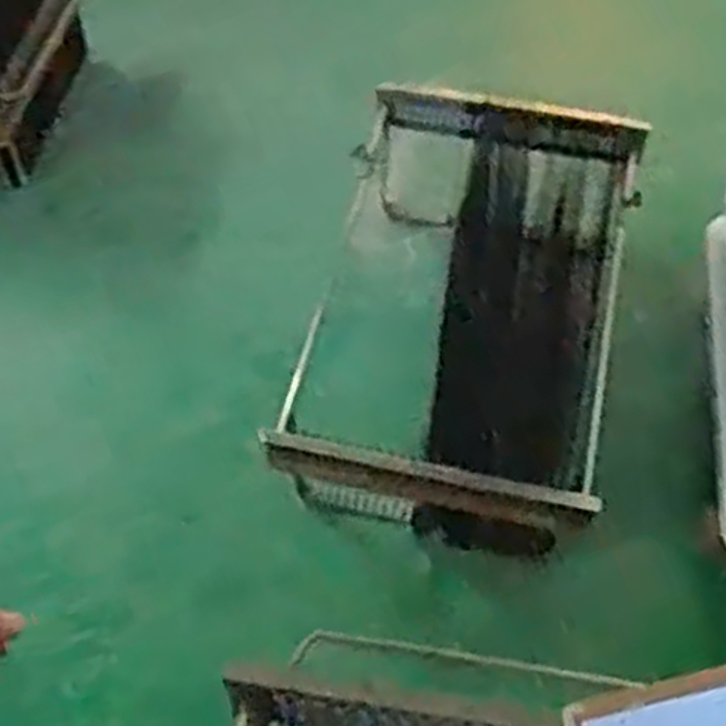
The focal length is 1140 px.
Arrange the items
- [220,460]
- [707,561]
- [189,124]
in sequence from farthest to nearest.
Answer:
[189,124], [220,460], [707,561]

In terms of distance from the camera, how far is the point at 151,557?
1686 millimetres

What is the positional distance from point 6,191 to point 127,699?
93.7 centimetres

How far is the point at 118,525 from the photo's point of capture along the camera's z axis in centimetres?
171.4

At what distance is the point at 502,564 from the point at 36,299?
2.895ft

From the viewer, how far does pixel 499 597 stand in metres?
1.64

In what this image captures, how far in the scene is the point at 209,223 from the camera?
2.04 m

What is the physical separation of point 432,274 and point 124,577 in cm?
69.4

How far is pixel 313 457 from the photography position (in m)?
1.49

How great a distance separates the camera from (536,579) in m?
1.65

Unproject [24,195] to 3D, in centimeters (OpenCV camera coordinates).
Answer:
(-60.5, -30.2, 204.0)

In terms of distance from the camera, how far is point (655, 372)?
197.7 centimetres

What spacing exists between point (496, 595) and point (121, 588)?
1.761 ft

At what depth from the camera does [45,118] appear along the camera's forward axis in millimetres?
2037

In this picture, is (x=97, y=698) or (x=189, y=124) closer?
(x=97, y=698)

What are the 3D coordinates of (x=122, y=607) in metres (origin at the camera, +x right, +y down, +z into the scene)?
(-0.341, 0.346, 1.654)

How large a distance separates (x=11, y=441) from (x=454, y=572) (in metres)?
0.70

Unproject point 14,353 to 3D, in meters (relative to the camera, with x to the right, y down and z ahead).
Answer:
(-0.565, -0.018, 1.865)

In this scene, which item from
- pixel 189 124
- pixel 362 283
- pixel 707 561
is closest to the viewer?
pixel 707 561

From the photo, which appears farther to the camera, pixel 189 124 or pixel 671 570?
pixel 189 124

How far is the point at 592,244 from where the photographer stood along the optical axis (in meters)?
1.80

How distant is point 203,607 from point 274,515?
6.44 inches

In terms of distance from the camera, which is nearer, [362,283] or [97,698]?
[97,698]
